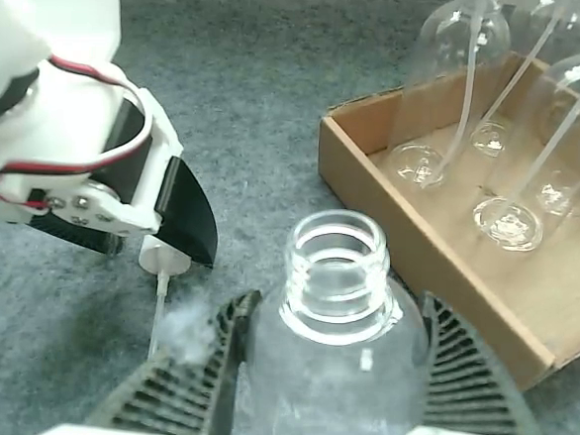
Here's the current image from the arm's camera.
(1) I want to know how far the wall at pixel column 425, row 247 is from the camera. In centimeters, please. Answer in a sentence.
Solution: In this image, the depth of the wall at pixel column 425, row 247 is roughly 18.5 centimeters.
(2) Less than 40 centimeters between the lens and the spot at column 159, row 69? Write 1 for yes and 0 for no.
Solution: 1
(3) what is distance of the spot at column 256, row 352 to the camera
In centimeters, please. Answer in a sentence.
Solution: The distance between the lens and the spot at column 256, row 352 is 10.6 centimeters.
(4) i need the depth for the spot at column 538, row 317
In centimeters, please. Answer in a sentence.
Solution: The depth of the spot at column 538, row 317 is 20.5 centimeters.
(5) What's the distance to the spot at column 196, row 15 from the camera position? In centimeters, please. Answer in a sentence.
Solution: The distance between the lens and the spot at column 196, row 15 is 36.6 centimeters.
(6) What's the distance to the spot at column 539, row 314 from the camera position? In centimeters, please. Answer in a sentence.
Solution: From where the picture was taken, the spot at column 539, row 314 is about 20.7 centimeters away.
